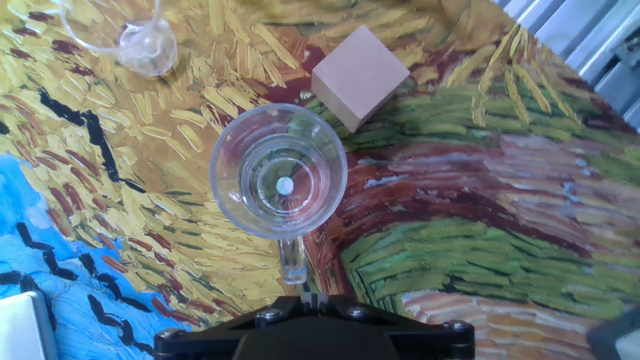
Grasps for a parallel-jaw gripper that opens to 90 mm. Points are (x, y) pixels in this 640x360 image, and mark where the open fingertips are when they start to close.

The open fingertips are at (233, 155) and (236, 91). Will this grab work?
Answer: No

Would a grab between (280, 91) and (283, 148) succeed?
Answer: Yes

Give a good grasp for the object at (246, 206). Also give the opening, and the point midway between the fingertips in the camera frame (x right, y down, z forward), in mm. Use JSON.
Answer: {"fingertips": [[321, 113], [324, 236]], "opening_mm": 90, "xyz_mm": [0, -1, 328]}

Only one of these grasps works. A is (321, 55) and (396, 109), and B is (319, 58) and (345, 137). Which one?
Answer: A

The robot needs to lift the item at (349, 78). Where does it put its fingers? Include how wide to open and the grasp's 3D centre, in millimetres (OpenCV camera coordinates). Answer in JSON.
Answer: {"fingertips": [[308, 77], [407, 87]], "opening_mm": 90, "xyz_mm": [31, -84, 407]}

